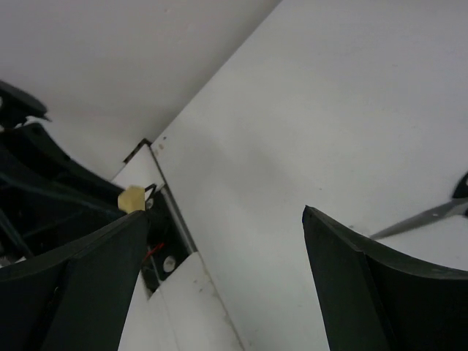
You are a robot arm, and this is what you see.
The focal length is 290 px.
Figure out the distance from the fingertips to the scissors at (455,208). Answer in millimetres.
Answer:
About 275 mm
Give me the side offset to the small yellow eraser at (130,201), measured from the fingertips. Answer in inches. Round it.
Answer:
Left by 3 in
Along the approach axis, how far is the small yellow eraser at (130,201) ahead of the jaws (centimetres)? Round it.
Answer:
About 5 cm
